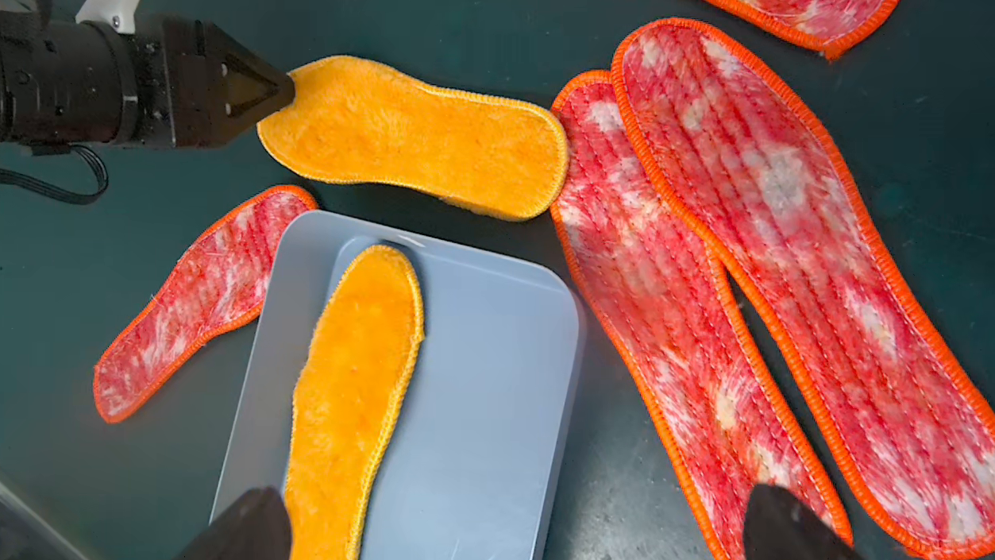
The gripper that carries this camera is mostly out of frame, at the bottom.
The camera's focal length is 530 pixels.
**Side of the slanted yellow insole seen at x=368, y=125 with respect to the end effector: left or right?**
Pretty sure it's left.

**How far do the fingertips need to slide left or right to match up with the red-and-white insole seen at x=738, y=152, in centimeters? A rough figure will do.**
11 centimeters right or so.

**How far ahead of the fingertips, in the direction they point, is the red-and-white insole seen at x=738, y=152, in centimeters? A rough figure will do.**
Roughly 18 centimeters.

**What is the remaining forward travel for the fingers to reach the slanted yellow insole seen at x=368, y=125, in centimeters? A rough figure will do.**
About 26 centimeters.

